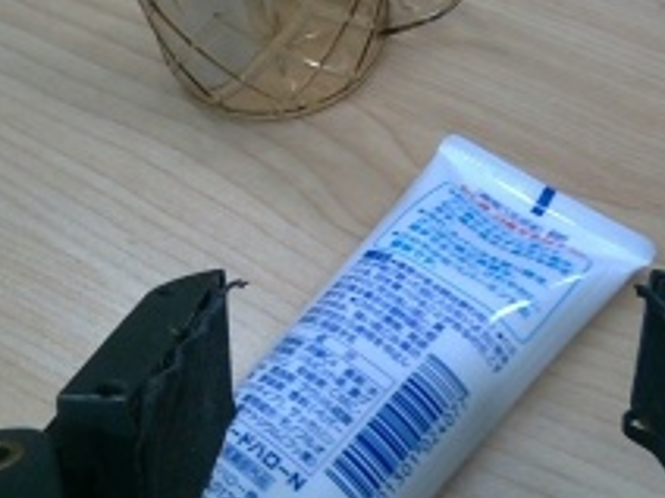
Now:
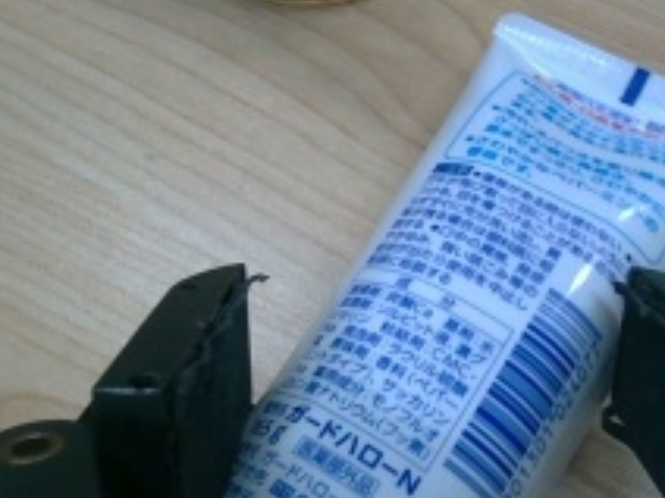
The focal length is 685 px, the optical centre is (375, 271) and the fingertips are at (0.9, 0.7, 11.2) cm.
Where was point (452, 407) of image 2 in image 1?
[338, 432]
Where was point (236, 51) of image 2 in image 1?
[205, 156]
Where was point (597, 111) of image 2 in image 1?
[509, 218]
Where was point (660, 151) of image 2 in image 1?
[548, 255]
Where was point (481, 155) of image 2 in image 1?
[400, 247]
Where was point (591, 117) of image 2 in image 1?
[502, 223]
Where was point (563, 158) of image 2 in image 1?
[466, 254]
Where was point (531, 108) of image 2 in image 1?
[451, 213]
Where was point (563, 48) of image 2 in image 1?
[491, 167]
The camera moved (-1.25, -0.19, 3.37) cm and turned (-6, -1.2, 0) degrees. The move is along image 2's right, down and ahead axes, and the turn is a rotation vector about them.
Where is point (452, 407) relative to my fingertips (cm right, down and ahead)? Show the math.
Same point in image 1: (338, 432)
Lens distortion: small
With the camera's turn undone = (338, 432) rotated by (6, 1.2, 0) degrees = (353, 358)
Shift in x = 353 - 452 = -99 px
Pixels from centre = 353 - 375 = -22 px
Depth = (focal length * move right - pixels from centre * move ahead) / shift = (685 * (-1.25) - (-22) * 3.37) / (-99) = (-856.25 - (-74.14)) / (-99) = -782.11 / (-99) = 7.9 cm
Right of the camera = (x - centre x) * depth / focal length = (452 - 375) * 7.9 / 685 = 0.9 cm
Down from the camera = (y - centre y) * depth / focal length = (407 - 271) * 7.9 / 685 = 1.6 cm
From the fingertips = (right, down, depth) - fingertips = (0.9, 1.6, 7.9) - (0.9, 0.7, 11.2) = (0.0, 0.9, -3.3) cm
Between the fingers? maybe
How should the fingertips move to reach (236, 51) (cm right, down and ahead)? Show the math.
Same point in image 1: (205, 156)
Lens distortion: small
With the camera's turn undone = (205, 156) rotated by (6, 1.2, 0) degrees = (216, 81)
Shift in y = 81 - 51 = 30 px
Pixels from centre = 81 - 271 = -190 px
Depth = (focal length * move down - pixels from centre * move ahead) / shift = (685 * (-0.19) - (-190) * 3.37) / 30 = (-130.15 - (-640.3)) / 30 = 510.15 / 30 = 17.0 cm
Right of the camera = (x - centre x) * depth / focal length = (236 - 375) * 17.0 / 685 = -3.4 cm
Down from the camera = (y - centre y) * depth / focal length = (51 - 271) * 17.0 / 685 = -5.5 cm
From the fingertips = (right, down, depth) - fingertips = (-3.4, -5.5, 17.0) - (0.9, 0.7, 11.2) = (-4.3, -6.2, 5.8) cm
Between the fingers? no
